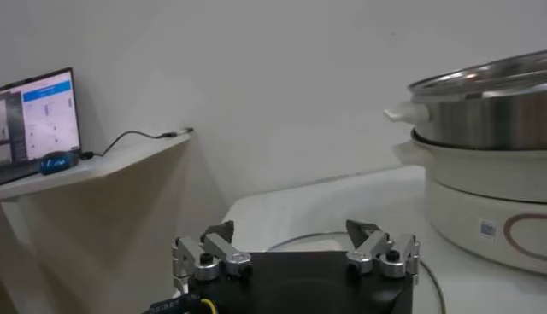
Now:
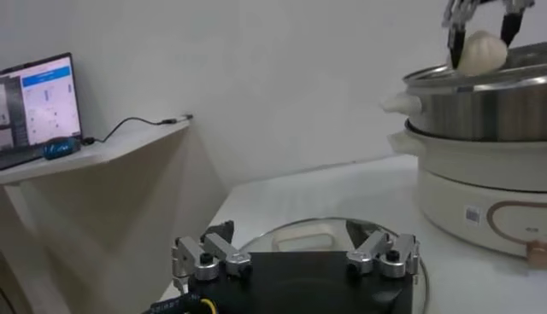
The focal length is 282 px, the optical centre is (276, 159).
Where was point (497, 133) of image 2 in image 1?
[510, 141]
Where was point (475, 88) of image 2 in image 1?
[485, 94]
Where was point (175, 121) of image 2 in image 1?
[175, 134]
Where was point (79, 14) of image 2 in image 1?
[80, 29]
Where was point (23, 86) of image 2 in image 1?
[23, 101]
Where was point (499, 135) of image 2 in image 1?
[512, 143]
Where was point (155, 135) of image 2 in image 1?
[154, 148]
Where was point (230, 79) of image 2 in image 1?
[230, 92]
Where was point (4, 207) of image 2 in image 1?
[1, 224]
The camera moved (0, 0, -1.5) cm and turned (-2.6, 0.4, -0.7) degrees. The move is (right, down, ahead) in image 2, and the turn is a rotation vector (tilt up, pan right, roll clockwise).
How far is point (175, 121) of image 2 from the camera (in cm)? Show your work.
In image 1: (175, 134)
Lens distortion: small
Corrected for the turn = (175, 134) rotated by (2.6, -0.4, 0.7) degrees = (173, 120)
Parallax in x = 173 - 175 = -2 px, too small to triangulate
Estimated depth: about 72.2 cm
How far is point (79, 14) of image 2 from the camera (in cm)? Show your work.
In image 1: (80, 29)
Lens distortion: small
Corrected for the turn = (80, 29) rotated by (2.6, -0.4, 0.7) degrees = (74, 10)
Parallax in x = 74 - 79 = -5 px, too small to triangulate
Estimated depth: about 73.9 cm
